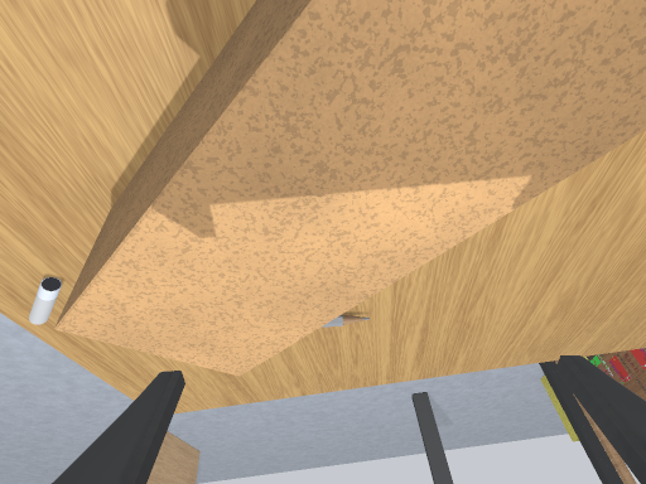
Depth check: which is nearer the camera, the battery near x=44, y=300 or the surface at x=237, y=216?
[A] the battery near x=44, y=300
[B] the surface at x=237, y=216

B

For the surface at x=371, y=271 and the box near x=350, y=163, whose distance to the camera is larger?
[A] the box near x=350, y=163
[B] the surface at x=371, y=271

B

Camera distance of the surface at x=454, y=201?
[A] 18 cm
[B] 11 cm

B

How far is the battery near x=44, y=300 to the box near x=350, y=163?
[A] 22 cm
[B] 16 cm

A

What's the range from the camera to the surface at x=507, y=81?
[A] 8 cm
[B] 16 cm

A

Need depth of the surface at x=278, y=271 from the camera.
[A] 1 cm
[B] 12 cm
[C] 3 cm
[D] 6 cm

B

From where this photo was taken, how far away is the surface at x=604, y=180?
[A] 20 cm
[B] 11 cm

A

